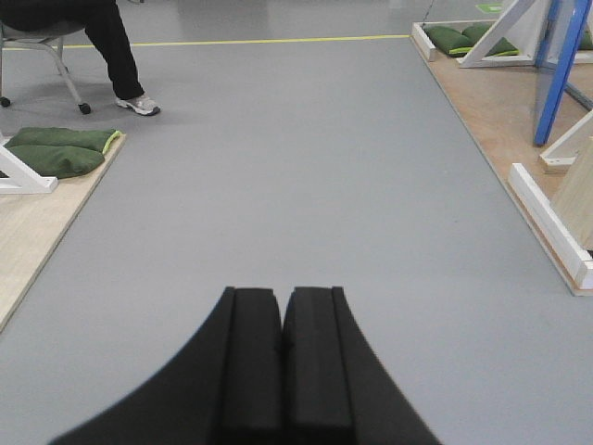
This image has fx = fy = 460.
Between point 353,367 and point 481,328, the one closer to the camera is point 353,367.
Of point 160,311 and point 377,41, the lower depth value goes to point 160,311.
From the viewpoint of this photo, point 230,46 is 3.17 m away.
In the real scene, point 481,328 and point 160,311 are separated by 0.85 m, point to point.
Of point 218,220 and point 316,393, the shallower in depth is point 316,393.
